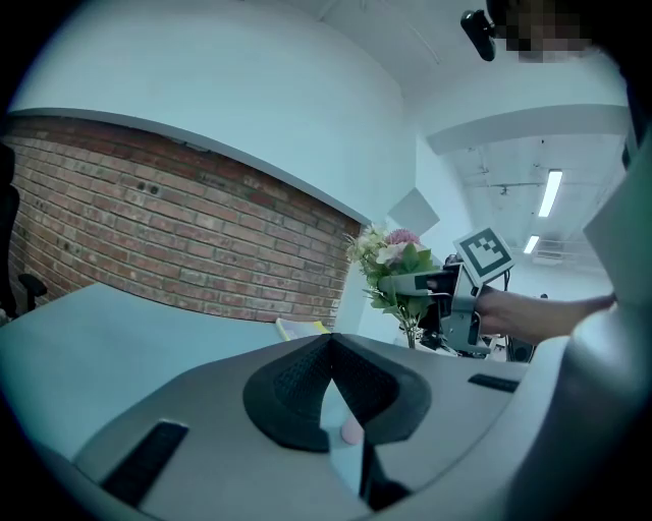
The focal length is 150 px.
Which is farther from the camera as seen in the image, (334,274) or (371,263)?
(334,274)

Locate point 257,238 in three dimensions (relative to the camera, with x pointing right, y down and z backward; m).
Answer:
(-0.319, -0.090, -0.649)

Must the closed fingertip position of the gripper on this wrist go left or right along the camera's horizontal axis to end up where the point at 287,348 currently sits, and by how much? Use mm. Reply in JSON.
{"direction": "left", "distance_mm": 33}

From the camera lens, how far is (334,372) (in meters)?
0.098

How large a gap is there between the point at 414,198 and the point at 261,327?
3.321 ft

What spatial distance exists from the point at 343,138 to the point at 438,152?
789 mm

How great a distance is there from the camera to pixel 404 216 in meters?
0.853

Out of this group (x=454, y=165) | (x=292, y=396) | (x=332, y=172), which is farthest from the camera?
(x=454, y=165)

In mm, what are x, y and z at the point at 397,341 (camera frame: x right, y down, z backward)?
(488, 586, -955)

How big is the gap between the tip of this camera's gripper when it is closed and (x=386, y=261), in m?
0.146

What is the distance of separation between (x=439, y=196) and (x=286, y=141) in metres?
0.996

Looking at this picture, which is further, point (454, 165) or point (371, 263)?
point (454, 165)

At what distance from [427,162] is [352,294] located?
961mm

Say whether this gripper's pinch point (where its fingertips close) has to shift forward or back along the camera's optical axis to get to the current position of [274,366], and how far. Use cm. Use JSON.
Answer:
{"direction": "back", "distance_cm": 4.7}

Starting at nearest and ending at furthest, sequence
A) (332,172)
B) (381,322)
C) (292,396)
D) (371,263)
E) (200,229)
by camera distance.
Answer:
(292,396), (371,263), (200,229), (332,172), (381,322)

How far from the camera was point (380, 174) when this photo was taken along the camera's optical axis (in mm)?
847

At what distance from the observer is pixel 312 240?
2.619ft

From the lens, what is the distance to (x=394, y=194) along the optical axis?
0.792 m

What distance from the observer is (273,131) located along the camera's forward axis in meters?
0.504

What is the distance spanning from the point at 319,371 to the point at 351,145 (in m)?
0.943

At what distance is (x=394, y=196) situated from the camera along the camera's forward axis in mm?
790

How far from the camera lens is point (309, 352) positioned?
81 mm

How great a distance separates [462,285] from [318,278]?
2.380 feet

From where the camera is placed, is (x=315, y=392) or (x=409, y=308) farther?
(x=409, y=308)

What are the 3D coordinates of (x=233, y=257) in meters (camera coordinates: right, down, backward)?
(-0.407, -0.003, -0.600)

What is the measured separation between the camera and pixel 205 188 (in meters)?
0.506

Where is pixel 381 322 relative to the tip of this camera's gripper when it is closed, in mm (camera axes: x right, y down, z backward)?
(313, 334, -759)
